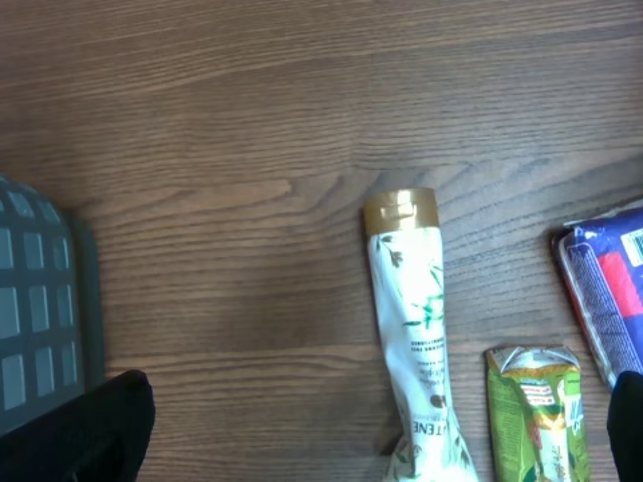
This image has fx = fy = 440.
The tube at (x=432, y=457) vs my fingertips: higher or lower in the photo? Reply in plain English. In the photo, the tube at (x=432, y=457) appears lower than the fingertips.
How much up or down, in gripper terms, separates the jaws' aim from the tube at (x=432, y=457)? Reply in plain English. In end-effector coordinates, the vertical delta from the gripper's pointing axis to the tube at (x=432, y=457) is 14.7 cm down.
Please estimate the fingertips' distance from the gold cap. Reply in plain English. The straight-line distance between the gripper tips and the gold cap is 18.2 cm.
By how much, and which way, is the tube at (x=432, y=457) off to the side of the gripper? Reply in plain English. Laterally, the tube at (x=432, y=457) lies away from the gripper tips by 3.5 cm right.
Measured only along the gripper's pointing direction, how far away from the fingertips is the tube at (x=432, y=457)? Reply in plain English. The axial distance from the jaws to the tube at (x=432, y=457) is 9.8 cm.
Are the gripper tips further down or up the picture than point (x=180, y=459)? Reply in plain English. The gripper tips are further up in the picture.
